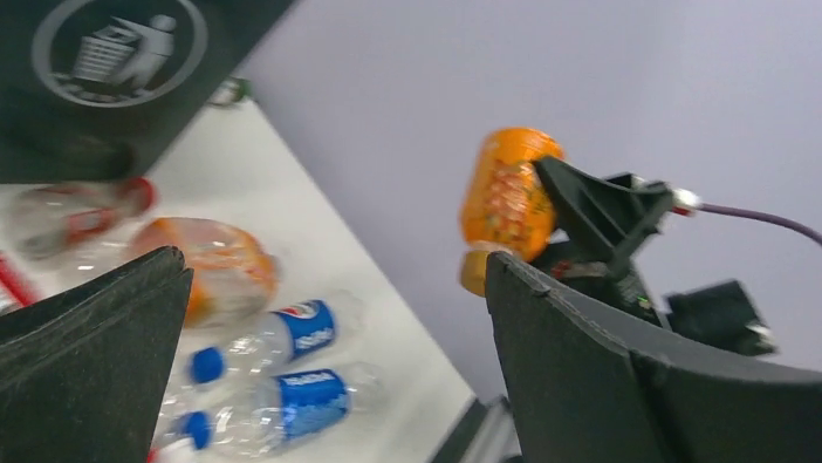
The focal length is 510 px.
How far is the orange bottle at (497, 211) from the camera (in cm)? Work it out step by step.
Real size ≈ 6.4 cm
Edges: (462, 207), (554, 218)
Apparent size = √((554 − 462)² + (218 − 207)²) = 93 px
Distance = focal length × real size ÷ apparent size = 510 × 6.4 ÷ 93 = 35.1 cm
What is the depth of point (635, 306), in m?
0.38
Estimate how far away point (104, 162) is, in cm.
52.2
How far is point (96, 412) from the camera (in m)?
0.10
